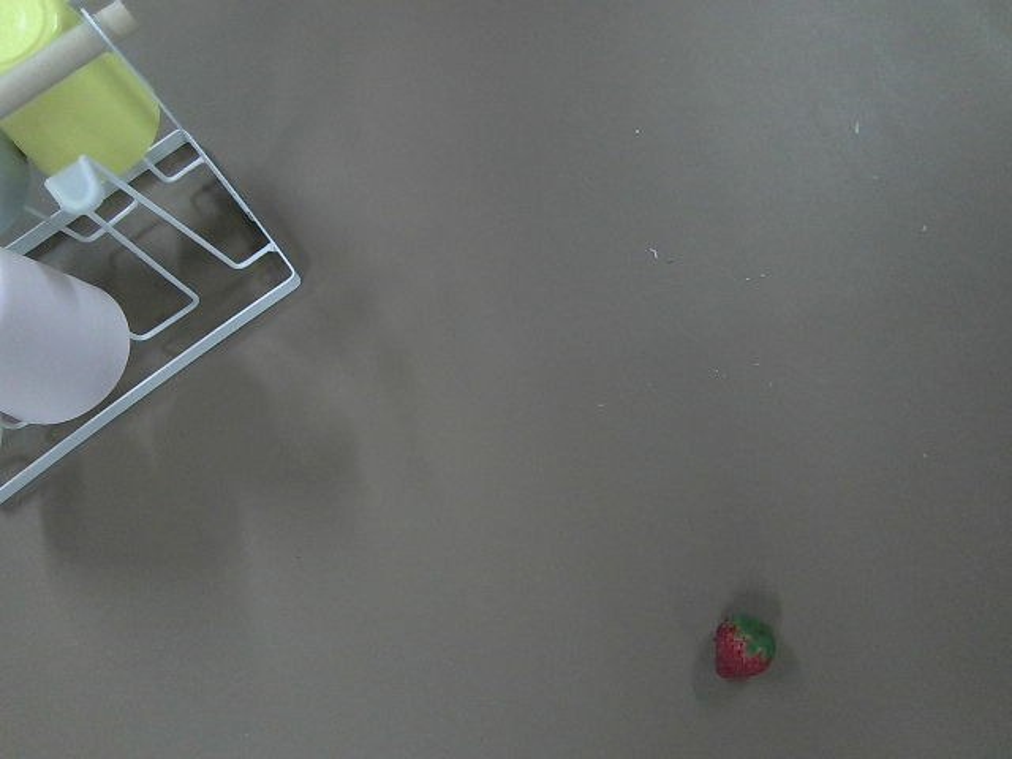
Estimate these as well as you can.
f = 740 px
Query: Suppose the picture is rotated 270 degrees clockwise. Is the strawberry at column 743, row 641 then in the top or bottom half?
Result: top
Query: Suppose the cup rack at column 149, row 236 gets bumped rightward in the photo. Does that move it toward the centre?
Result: yes
